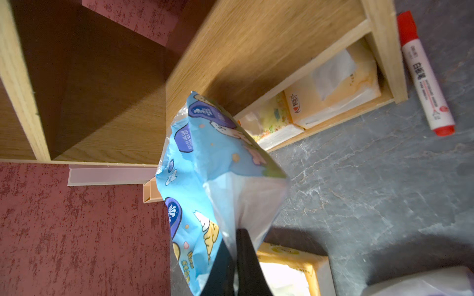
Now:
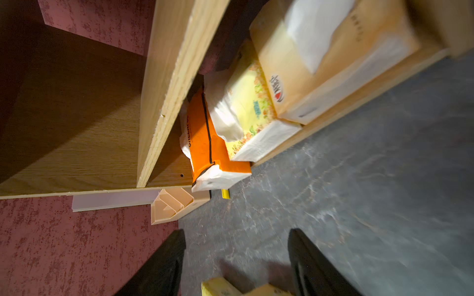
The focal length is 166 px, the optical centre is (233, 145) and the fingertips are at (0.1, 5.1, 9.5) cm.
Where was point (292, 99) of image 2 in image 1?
[306, 113]
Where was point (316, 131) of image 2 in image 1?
[312, 134]
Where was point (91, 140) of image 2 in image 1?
[130, 121]
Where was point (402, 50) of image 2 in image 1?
[373, 95]
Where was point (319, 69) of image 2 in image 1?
[327, 98]
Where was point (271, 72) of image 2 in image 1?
[292, 91]
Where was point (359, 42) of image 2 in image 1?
[351, 86]
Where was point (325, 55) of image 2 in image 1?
[331, 90]
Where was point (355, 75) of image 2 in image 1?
[348, 105]
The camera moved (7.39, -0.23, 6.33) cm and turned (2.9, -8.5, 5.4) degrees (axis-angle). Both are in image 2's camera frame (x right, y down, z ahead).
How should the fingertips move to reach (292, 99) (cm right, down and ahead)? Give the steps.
Same point in image 1: (306, 113)
Lens distortion: small
Without the rotation = (306, 113) rotated by (-2.9, 8.5, -5.4) degrees = (333, 111)
Parallax in x = 333 - 292 = 41 px
Pixels from centre = 333 - 233 = 100 px
Depth = (focal length * move right - pixels from centre * move ahead) / parallax = (166 * 7.39 - 100 * 6.33) / 41 = (1226.74 - 633) / 41 = 593.74 / 41 = 14.5 cm
Right of the camera ≈ 5.2 cm
Down from the camera ≈ -3.8 cm
Offset = (right, down, depth) - fingertips = (5.2, -3.8, 14.5) - (0.1, 5.1, 9.5) = (5.1, -8.9, 5.0) cm
Between the fingers? no
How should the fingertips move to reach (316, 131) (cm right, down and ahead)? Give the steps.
Same point in image 1: (312, 134)
Lens distortion: small
Without the rotation = (312, 134) rotated by (-2.9, 8.5, -5.4) degrees = (343, 133)
Parallax in x = 343 - 316 = 27 px
Pixels from centre = 343 - 233 = 110 px
Depth = (focal length * move right - pixels from centre * move ahead) / parallax = (166 * 7.39 - 110 * 6.33) / 27 = (1226.74 - 696.3) / 27 = 530.44 / 27 = 19.6 cm
Right of the camera ≈ 9.7 cm
Down from the camera ≈ -1.5 cm
Offset = (right, down, depth) - fingertips = (9.7, -1.5, 19.6) - (0.1, 5.1, 9.5) = (9.6, -6.6, 10.1) cm
Between the fingers? no
